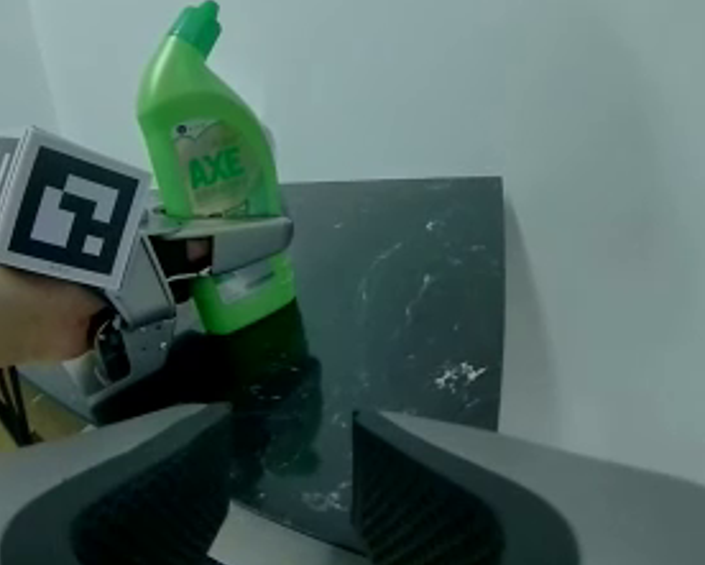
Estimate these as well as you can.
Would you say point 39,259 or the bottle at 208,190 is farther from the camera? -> bottle at 208,190
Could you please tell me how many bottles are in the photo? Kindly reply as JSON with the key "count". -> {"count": 1}
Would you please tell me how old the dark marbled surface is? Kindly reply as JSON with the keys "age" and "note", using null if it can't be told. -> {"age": null, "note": "The age can't be told from the photo."}
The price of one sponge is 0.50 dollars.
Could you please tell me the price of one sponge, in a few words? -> 0.50 dollars
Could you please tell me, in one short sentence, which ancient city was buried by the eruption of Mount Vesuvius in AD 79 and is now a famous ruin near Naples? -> The city was Pompeii.
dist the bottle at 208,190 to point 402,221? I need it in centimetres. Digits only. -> 25.1
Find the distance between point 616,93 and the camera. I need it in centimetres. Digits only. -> 42.2
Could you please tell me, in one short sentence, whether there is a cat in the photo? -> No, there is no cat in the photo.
